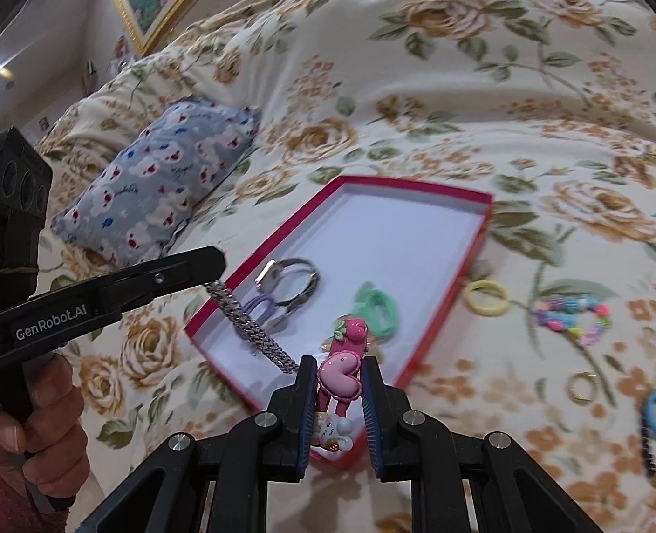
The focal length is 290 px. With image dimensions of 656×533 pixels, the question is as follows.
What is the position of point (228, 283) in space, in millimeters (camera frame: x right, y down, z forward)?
(-109, 17, 303)

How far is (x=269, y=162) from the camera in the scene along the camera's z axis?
0.65 meters

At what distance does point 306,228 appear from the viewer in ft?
1.20

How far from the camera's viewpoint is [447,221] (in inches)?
11.44

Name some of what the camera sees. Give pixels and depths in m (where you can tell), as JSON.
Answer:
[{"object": "pink hair clip", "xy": [339, 376], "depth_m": 0.109}, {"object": "small blue pillow", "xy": [162, 176], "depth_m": 0.559}, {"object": "green hair tie", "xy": [377, 309]}, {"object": "gold ring", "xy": [582, 388]}, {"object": "bead bracelet", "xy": [570, 320]}, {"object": "yellow hair tie", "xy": [486, 298]}]

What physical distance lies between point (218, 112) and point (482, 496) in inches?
34.37

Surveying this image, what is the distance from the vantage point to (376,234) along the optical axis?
0.31 m

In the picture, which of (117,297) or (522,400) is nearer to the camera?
(117,297)

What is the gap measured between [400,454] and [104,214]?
0.69m

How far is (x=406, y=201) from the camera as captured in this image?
13.33 inches

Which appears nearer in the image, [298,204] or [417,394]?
[417,394]

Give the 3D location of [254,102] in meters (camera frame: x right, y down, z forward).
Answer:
(-0.209, -0.467, 0.701)

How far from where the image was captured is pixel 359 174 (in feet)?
1.55

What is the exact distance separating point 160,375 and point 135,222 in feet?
1.19

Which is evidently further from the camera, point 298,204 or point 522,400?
point 298,204

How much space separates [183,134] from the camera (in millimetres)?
602

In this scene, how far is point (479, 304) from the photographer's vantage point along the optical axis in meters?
0.21

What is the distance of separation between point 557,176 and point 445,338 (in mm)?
286
